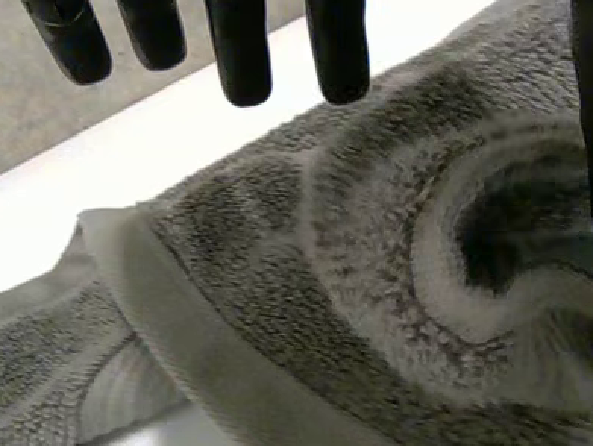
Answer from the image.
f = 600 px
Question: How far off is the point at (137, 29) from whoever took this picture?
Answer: approx. 0.168 m

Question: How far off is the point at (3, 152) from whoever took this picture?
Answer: approx. 0.633 m

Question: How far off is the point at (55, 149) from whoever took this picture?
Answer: approx. 0.627 m

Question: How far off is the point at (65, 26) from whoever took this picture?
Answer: approx. 0.156 m

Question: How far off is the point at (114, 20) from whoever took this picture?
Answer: approx. 0.629 m

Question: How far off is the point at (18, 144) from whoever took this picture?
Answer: approx. 0.636 m

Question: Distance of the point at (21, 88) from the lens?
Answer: approx. 0.622 m

